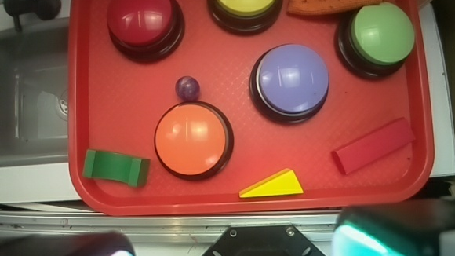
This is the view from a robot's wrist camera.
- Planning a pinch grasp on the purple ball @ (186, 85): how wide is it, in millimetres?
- approx. 24 millimetres
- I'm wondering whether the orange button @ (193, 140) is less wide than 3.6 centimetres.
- no
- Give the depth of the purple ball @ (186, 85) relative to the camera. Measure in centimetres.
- approx. 26.7 centimetres
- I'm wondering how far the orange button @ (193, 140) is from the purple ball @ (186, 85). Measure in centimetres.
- approx. 5.8 centimetres
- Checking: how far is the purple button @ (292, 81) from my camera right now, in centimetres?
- approx. 26.0 centimetres
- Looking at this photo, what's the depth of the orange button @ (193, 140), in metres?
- approx. 0.257 metres
